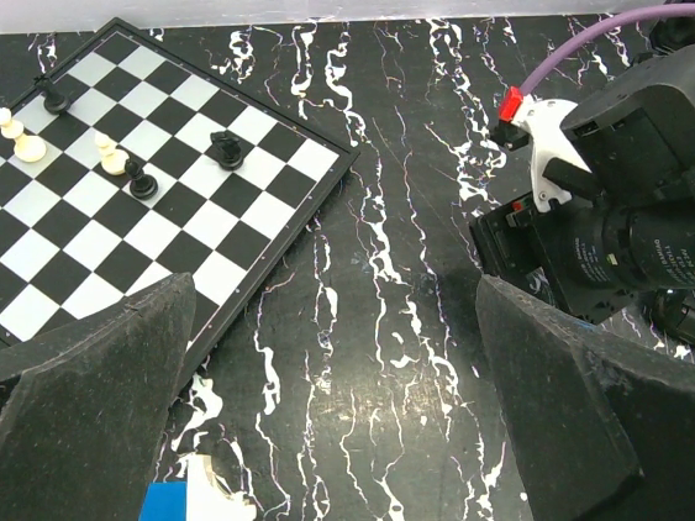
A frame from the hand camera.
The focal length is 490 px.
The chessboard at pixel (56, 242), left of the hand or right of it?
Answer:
Left
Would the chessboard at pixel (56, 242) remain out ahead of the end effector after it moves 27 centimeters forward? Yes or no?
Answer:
No
